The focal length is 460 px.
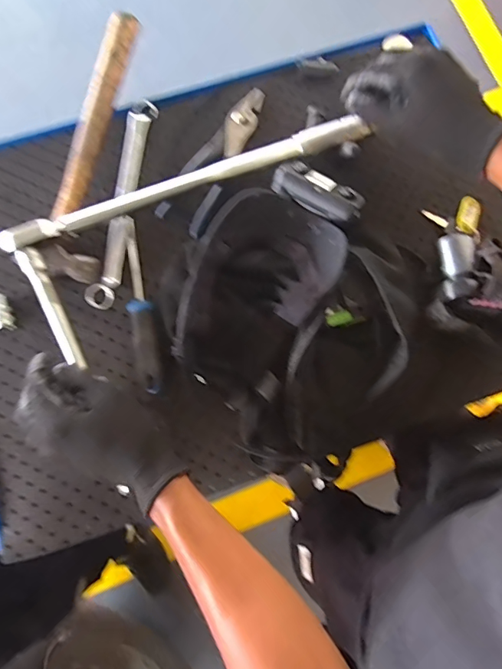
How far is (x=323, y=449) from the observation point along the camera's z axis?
0.500m

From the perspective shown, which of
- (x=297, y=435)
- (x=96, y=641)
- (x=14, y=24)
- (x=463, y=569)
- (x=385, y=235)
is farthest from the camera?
(x=14, y=24)

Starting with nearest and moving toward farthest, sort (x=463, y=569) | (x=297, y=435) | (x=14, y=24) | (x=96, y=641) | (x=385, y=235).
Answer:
1. (x=463, y=569)
2. (x=297, y=435)
3. (x=385, y=235)
4. (x=96, y=641)
5. (x=14, y=24)

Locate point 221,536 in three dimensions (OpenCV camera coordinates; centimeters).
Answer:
(-2.5, 17.1, 39.8)

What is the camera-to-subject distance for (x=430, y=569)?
369 mm

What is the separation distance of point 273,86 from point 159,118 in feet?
0.492

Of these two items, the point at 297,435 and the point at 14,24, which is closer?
the point at 297,435

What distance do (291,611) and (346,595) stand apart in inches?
9.87

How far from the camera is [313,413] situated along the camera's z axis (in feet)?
1.674

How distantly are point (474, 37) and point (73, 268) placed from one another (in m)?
1.921

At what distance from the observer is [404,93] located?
0.434 metres

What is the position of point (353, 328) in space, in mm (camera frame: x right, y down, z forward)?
(113, -7, 514)

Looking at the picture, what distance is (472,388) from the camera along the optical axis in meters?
0.553

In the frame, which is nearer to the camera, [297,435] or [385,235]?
[297,435]

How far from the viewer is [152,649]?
4.325 ft

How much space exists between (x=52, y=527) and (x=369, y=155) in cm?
55.2

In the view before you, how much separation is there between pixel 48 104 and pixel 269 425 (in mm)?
1947

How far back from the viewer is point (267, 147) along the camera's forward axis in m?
0.533

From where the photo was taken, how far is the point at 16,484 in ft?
1.623

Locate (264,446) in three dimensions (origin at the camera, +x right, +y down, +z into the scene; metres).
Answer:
(0.014, 0.120, 0.501)

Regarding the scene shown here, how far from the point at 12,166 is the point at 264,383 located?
409 mm

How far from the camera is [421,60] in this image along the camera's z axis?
0.420 metres

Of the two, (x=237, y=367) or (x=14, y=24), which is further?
(x=14, y=24)
